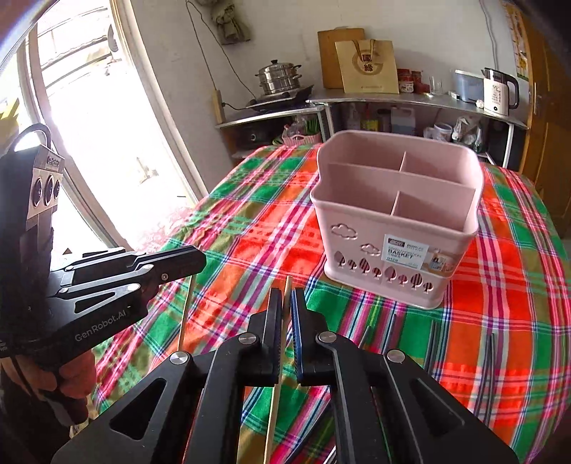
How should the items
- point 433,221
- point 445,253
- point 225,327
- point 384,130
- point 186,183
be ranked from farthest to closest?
point 186,183
point 384,130
point 225,327
point 433,221
point 445,253

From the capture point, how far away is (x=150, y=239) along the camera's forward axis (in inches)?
68.75

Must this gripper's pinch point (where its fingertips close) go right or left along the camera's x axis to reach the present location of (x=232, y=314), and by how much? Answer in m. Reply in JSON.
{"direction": "left", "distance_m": 0.062}

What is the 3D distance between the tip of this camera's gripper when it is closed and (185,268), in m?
0.073

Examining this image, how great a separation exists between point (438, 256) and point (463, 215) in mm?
47

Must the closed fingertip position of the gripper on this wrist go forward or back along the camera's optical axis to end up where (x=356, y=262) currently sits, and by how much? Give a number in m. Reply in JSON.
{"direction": "forward", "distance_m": 0.084}

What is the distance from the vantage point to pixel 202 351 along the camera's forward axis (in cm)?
21.9

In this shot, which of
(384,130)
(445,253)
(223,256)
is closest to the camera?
(445,253)

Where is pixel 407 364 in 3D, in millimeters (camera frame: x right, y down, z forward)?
(41, 41, 55)

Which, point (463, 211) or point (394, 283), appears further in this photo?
point (394, 283)

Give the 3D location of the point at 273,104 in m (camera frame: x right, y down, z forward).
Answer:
(-0.057, -0.755, 1.060)

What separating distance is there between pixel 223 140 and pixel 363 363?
60.83 inches

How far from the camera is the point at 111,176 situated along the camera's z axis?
2119 millimetres

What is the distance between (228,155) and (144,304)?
1513 millimetres

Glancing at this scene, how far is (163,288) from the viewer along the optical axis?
1.025ft

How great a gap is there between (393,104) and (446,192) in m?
1.279

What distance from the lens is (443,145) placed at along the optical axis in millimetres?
155

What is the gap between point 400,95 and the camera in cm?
83.6

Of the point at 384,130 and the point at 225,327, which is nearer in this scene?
the point at 225,327

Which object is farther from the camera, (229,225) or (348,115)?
(348,115)

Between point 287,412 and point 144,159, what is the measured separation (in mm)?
3990

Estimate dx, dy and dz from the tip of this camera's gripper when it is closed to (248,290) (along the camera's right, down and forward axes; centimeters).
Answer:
(-4.5, 2.7, 13.8)

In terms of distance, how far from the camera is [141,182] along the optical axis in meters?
3.264

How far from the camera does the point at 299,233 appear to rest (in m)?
0.313

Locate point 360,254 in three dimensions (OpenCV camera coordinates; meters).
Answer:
(0.073, 0.014, 0.199)

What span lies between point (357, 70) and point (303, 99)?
0.370m

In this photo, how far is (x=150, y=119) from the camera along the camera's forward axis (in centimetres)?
100.3
